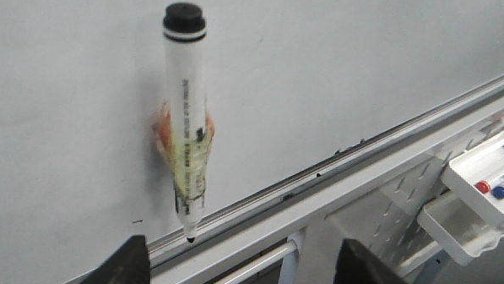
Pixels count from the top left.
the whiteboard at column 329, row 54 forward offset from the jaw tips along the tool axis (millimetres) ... 140
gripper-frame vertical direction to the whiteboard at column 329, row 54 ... up
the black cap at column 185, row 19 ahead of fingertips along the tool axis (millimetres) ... 52
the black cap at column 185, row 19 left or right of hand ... left
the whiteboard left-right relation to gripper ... right
